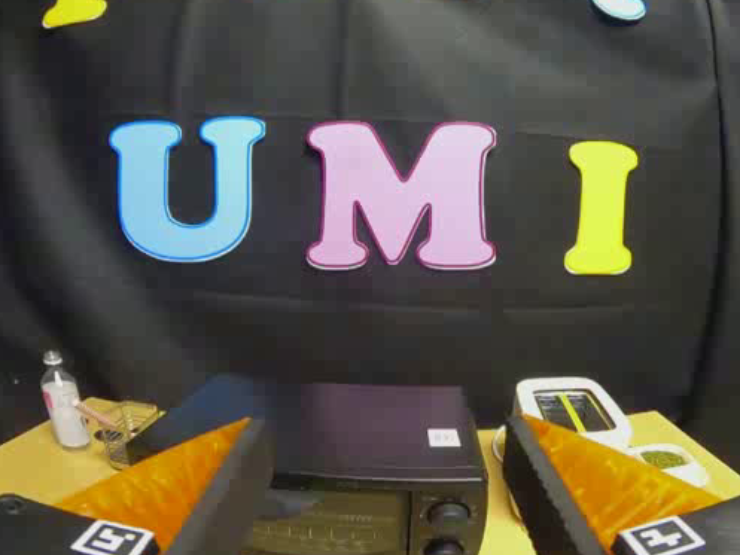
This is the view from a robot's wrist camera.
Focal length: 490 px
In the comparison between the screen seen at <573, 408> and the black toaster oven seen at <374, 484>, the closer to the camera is the black toaster oven.
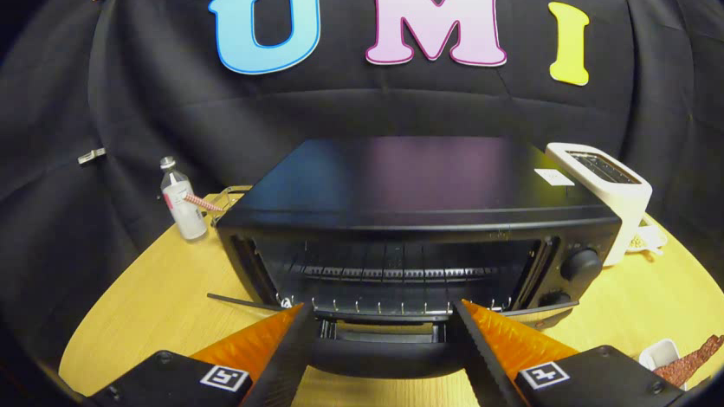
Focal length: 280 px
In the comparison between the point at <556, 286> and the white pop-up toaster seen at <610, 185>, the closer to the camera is the point at <556, 286>.
